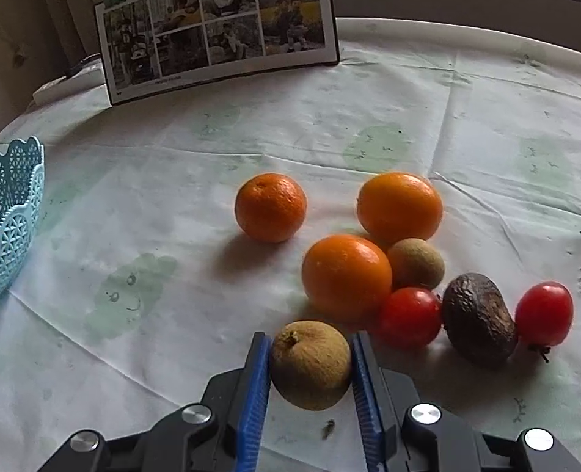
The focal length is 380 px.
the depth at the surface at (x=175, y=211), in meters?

0.248 m

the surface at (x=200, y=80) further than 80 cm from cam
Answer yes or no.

no

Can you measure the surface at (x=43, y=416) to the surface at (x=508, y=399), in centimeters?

22.8 cm

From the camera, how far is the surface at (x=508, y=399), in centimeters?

12.4 cm

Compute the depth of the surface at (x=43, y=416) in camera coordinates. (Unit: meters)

0.153 m

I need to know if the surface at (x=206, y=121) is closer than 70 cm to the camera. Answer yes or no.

yes

